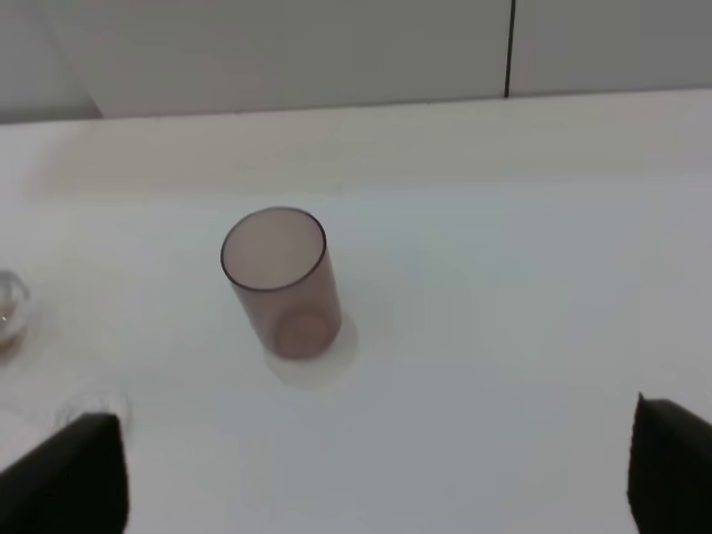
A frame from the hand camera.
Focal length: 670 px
<question>From where this photo was taken, how far away is the spot at (576, 107), in mm? Leave out the unit.</question>
<answer>634</answer>
<question>Distance from camera to the spot at (464, 419): does it exceed 300 mm? Return a boolean.</question>
<answer>True</answer>
<question>Let me know the depth of the spot at (135, 76). Report lengths in mm. Leave out the unit.</question>
<answer>668</answer>
